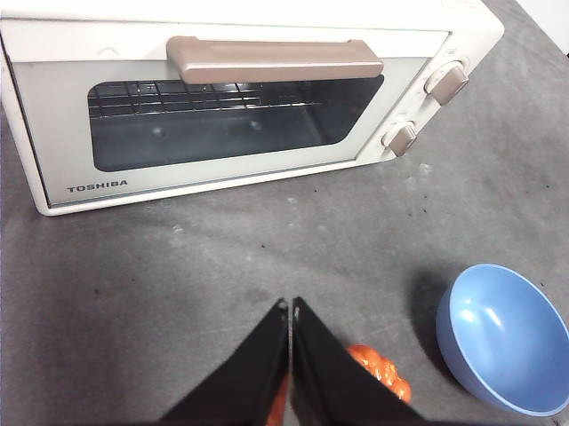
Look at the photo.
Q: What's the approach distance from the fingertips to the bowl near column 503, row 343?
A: Approx. 23.7 cm
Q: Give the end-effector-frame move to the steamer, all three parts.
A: Left by 5.6 cm; up by 3.7 cm; forward by 34.3 cm
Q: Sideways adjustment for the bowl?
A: Right by 21.6 cm
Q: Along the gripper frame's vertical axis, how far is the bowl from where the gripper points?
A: Down by 19.8 cm
